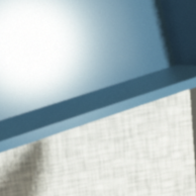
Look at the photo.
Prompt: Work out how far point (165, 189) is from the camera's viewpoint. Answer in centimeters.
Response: 30.2 centimetres

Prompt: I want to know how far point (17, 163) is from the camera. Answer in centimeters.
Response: 26.9 centimetres

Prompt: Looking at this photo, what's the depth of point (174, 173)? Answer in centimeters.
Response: 30.3 centimetres

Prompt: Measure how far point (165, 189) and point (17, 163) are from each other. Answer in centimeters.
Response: 10.8 centimetres

